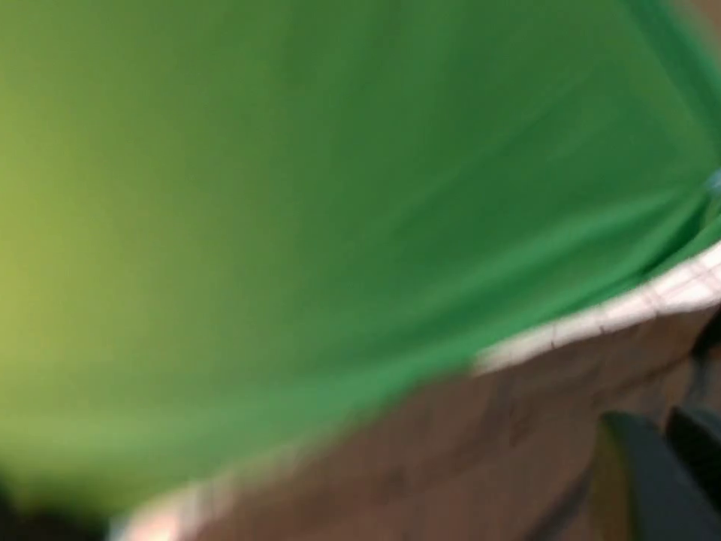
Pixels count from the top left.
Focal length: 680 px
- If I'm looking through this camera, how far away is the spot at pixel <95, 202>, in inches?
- Roughly 25.4 inches.
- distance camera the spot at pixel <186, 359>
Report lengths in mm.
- About 691 millimetres from the camera.
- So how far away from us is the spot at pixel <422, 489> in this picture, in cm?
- Somewhere near 58.6 centimetres.
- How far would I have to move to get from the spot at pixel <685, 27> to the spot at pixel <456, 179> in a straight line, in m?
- Best guess: 0.241 metres.
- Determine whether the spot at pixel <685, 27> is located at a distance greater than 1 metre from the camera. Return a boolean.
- False
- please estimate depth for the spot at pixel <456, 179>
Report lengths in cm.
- Depth: 62.5 centimetres.
